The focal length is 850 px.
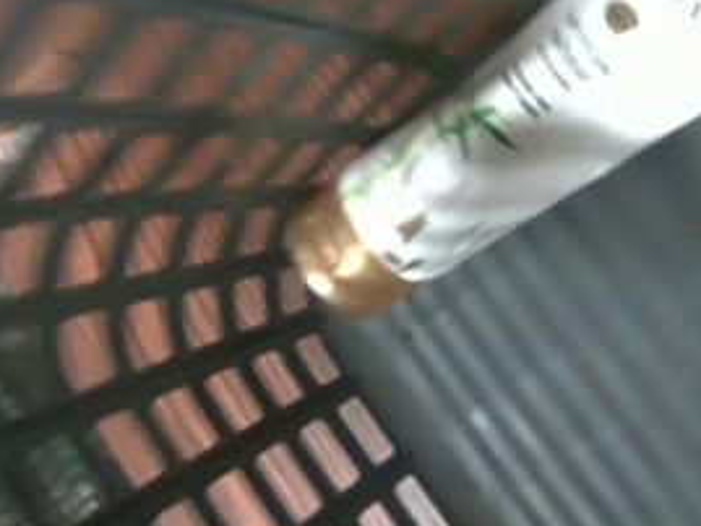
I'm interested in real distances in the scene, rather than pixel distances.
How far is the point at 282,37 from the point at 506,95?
69 mm

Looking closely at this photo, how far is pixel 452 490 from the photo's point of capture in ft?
1.043

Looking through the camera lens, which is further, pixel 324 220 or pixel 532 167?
pixel 324 220

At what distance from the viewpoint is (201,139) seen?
236 millimetres

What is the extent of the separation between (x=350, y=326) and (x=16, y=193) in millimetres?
152

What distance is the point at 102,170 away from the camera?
0.729 feet

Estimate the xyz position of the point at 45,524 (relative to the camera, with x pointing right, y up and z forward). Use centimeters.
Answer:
(-7.9, -6.8, 22.2)

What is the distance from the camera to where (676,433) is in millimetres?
280

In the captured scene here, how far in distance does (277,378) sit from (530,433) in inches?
3.73

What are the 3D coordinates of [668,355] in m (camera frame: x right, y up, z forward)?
(0.106, -0.031, 0.277)

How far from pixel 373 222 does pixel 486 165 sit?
0.041 m

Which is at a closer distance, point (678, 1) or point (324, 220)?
point (678, 1)

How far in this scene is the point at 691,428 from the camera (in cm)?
27.7

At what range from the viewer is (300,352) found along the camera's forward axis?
31.6 centimetres

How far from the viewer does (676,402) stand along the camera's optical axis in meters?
0.278

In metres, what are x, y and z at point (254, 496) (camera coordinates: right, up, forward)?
(-0.030, -0.074, 0.269)

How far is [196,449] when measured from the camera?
26.4 centimetres

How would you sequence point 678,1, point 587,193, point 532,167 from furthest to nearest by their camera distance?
1. point 587,193
2. point 532,167
3. point 678,1

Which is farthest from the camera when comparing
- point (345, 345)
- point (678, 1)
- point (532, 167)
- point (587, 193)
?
point (345, 345)

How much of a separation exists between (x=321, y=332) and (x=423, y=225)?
78 millimetres

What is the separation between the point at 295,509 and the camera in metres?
0.275

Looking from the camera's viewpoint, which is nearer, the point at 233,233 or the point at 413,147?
the point at 413,147
